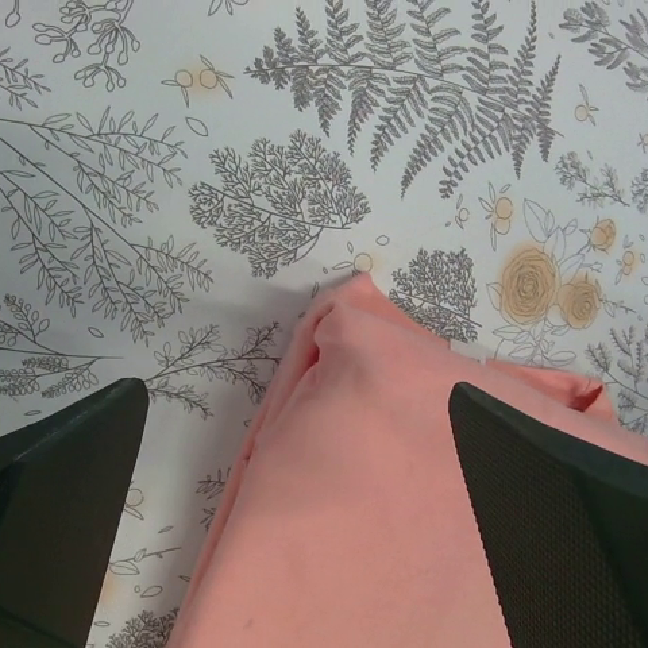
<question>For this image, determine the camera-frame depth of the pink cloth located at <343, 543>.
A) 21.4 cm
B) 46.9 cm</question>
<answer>A</answer>
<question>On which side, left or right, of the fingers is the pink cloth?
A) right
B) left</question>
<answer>A</answer>
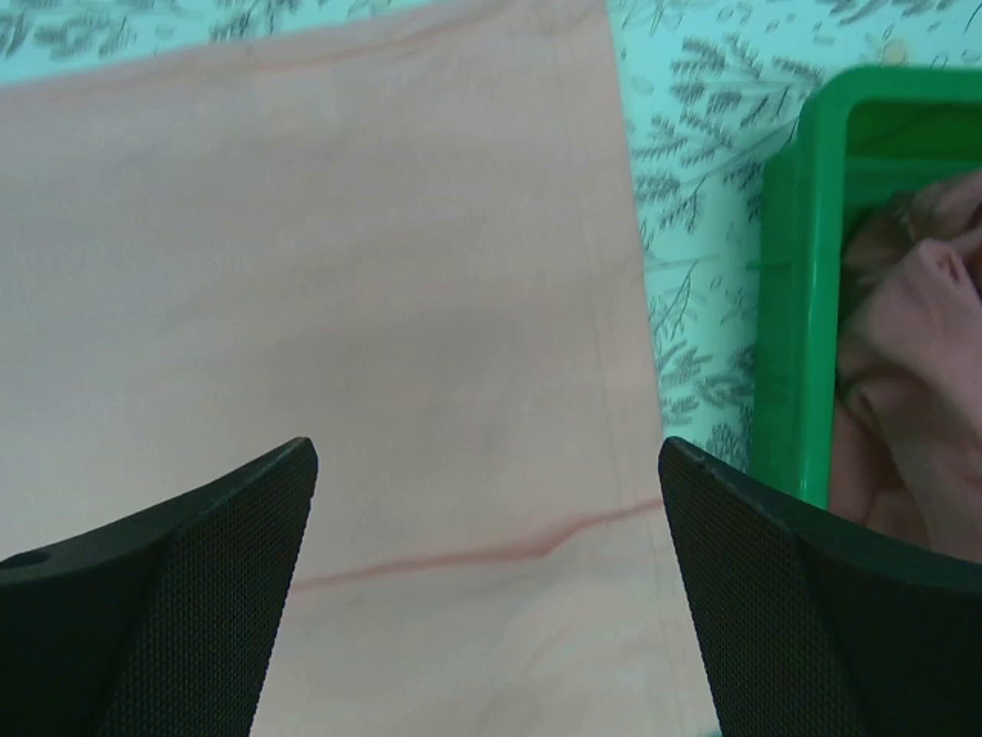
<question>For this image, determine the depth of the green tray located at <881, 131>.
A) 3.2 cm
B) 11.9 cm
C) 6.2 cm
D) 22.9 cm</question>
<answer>D</answer>
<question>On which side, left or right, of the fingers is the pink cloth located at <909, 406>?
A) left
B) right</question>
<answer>B</answer>
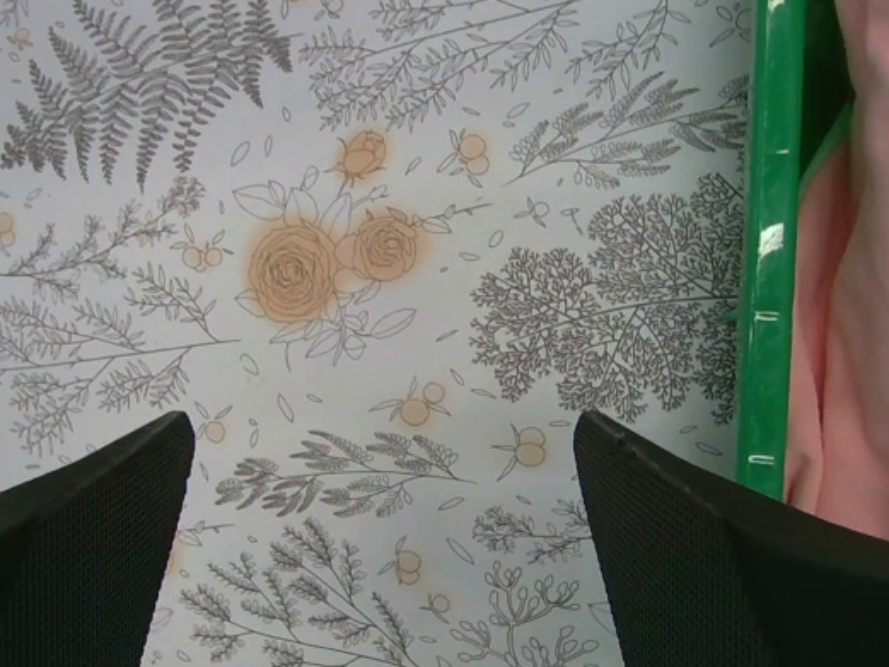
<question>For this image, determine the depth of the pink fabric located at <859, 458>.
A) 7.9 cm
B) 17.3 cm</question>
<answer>B</answer>
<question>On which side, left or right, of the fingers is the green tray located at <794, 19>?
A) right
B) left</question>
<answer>A</answer>
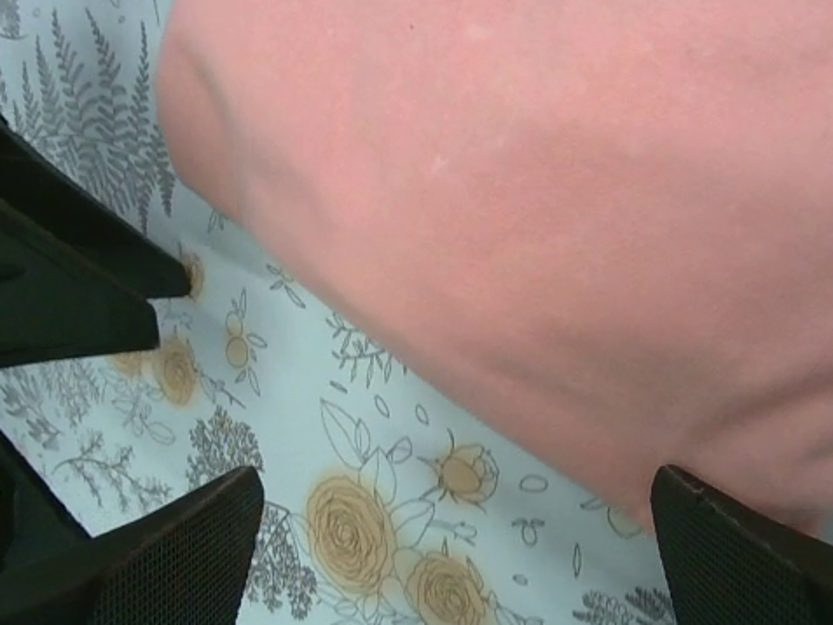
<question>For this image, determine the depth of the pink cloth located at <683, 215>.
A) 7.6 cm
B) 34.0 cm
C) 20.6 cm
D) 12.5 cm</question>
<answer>D</answer>
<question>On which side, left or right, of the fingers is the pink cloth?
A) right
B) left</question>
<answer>A</answer>
